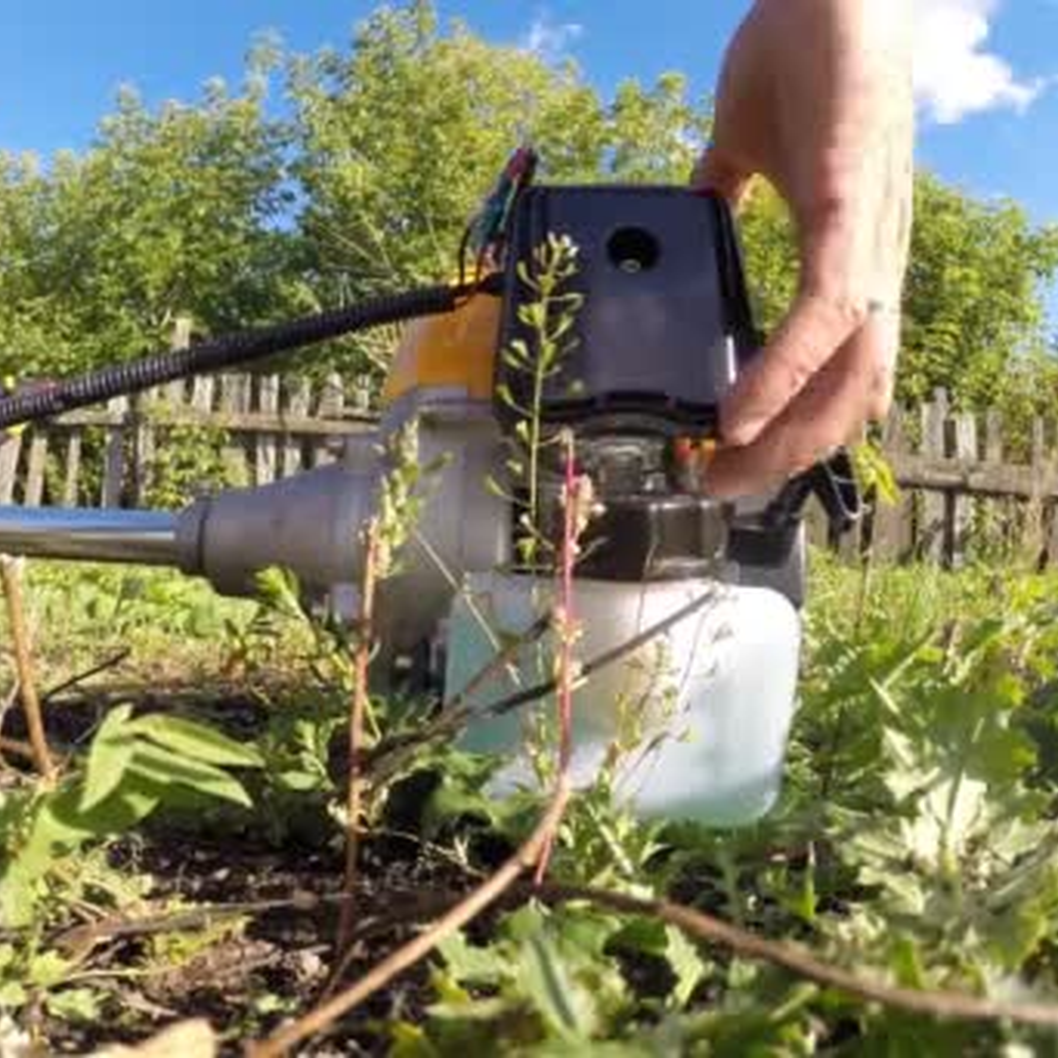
Please work out how wide the black air filter cover at 635,307 is. [m] Digits only. -> 0.084
Please tell me the depth of the black air filter cover at 635,307 as seen from the camera. [m] Digits only. -> 0.610
From where this photo was taken, how far away is the yellow engine housing at 450,351 in m? Digits only. -> 0.681
